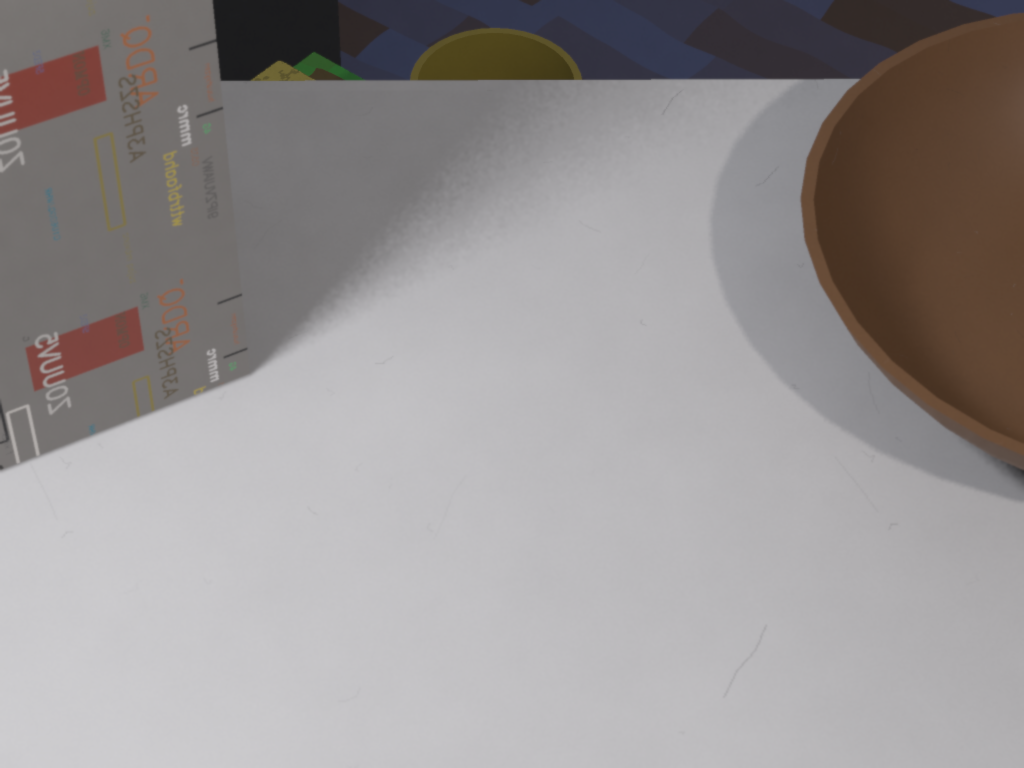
farther from camera: point (419, 258) than point (441, 31)? (yes/no)
no

Guess how far point (132, 92) is from the lens.
44.6 cm

distance camera point (676, 61)
226.1 cm

Does point (494, 42) appear closer to the camera than point (79, 618) in this picture? (yes/no)
no

camera to point (491, 58) distance pls
90.5 cm

distance from point (79, 618) to point (676, 61)?
184.2 cm

I'm wondering how far point (441, 31) is from point (491, 58).
140.0 cm

